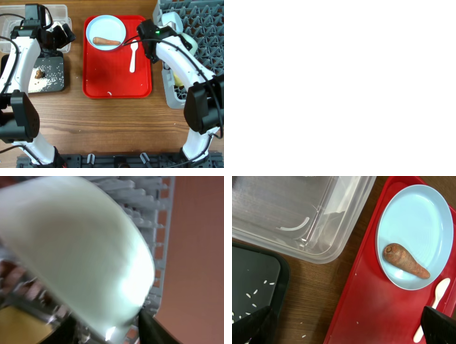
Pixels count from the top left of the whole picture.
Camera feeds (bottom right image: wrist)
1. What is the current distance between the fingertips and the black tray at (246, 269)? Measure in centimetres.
15.4 cm
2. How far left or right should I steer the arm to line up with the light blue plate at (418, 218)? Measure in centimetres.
right: 13.3 cm
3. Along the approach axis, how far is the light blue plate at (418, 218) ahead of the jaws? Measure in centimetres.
22.1 cm
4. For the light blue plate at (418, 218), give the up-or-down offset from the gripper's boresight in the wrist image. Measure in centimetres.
up: 1.9 cm
